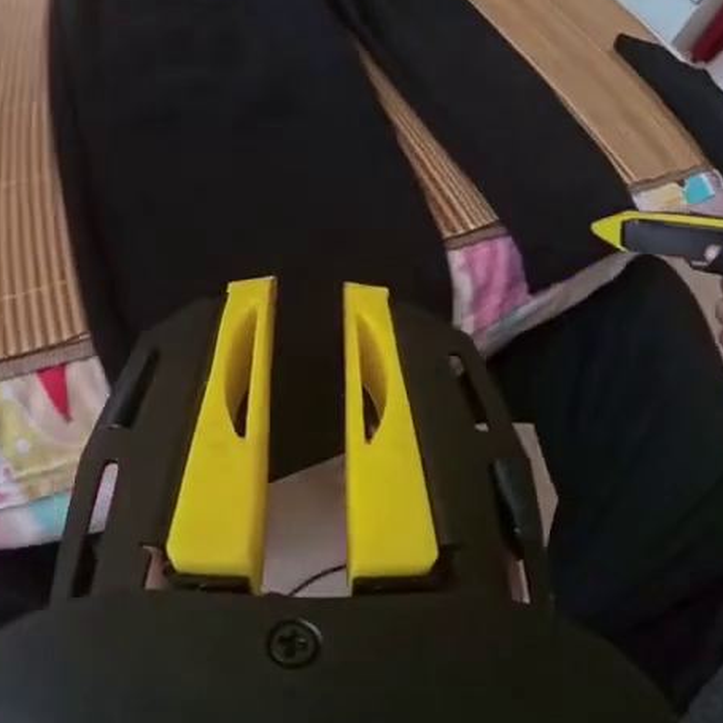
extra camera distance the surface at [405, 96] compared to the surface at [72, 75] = 10.9 cm.
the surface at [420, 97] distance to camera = 39.0 cm.
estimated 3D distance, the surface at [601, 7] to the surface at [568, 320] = 80.2 cm.
